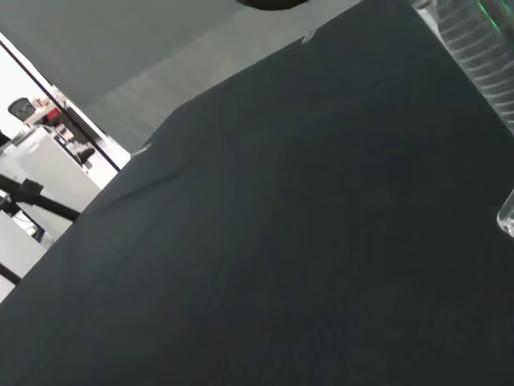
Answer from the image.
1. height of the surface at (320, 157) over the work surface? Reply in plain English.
Its height is 0.0 centimeters.
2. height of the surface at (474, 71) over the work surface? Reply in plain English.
It's 9.0 centimeters up.
